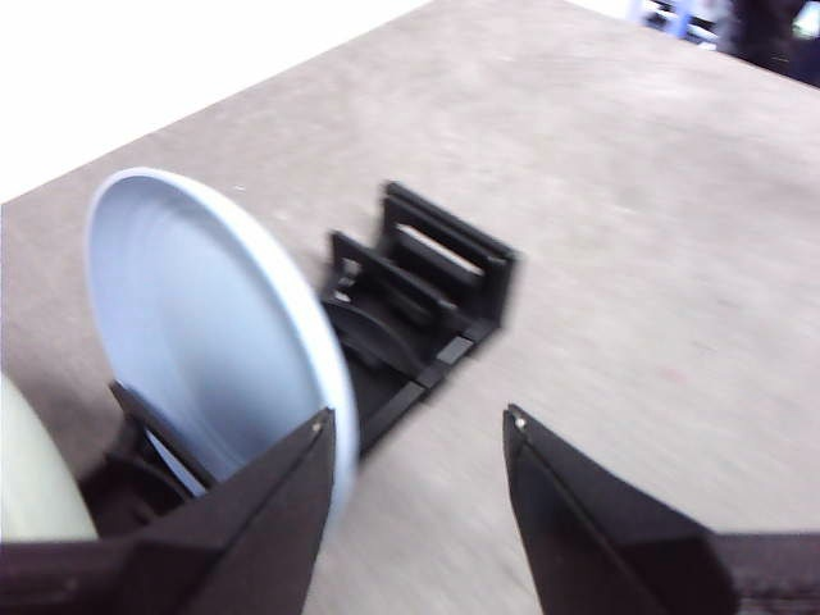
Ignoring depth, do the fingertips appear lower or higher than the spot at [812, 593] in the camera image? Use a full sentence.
In the camera image, the fingertips appear higher than the spot at [812, 593].
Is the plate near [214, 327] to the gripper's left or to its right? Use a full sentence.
Aligning the TCP with the plate near [214, 327] requires a shift to the left.
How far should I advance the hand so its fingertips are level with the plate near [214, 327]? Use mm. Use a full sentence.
Measured along the approach axis, the fingertips are short of the plate near [214, 327] by 168 millimetres.
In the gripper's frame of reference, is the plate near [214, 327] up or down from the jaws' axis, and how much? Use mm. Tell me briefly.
The gripper should go 45 millimetres down.
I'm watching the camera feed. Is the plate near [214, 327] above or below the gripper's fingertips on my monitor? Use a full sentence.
In the 2D image, the plate near [214, 327] is above the gripper's fingertips.
